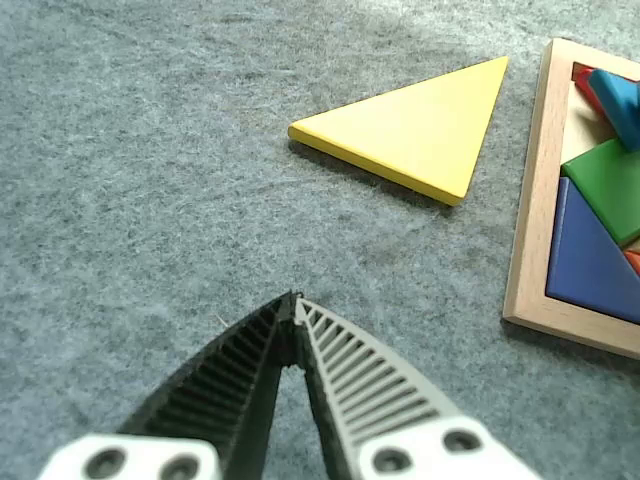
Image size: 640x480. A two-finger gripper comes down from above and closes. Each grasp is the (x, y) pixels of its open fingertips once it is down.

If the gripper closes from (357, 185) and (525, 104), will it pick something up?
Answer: No

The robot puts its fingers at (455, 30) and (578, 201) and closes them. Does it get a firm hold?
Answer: No

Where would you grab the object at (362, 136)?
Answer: [[386, 74], [468, 234]]

